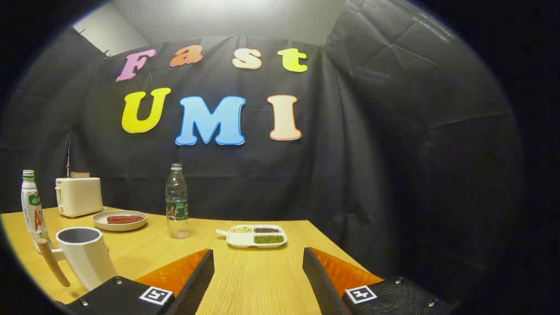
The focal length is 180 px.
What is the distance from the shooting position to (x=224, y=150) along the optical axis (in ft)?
2.521

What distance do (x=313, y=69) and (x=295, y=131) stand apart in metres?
0.442

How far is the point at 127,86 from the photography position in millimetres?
719

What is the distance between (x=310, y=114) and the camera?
0.844 metres

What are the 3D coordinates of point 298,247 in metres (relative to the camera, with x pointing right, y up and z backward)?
(0.046, -0.225, -0.356)

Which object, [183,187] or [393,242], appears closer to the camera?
[183,187]

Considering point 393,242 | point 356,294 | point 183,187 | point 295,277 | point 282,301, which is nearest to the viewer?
point 356,294

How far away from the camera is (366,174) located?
2.280 feet

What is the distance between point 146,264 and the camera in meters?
0.194

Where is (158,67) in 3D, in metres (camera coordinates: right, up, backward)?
(-0.691, 0.664, -0.785)

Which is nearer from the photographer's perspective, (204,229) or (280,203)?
(204,229)

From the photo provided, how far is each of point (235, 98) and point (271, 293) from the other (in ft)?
2.840

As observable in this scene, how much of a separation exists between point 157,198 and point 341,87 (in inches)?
43.09

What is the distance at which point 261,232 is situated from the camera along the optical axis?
1.323ft

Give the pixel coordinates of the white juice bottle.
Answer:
(32, 209)

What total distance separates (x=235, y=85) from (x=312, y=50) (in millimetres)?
560

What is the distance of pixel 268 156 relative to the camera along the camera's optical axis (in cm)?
79.1

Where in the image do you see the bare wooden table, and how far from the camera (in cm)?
(256,306), 14.3 cm

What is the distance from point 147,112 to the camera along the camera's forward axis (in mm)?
729

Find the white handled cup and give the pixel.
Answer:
[85,256]
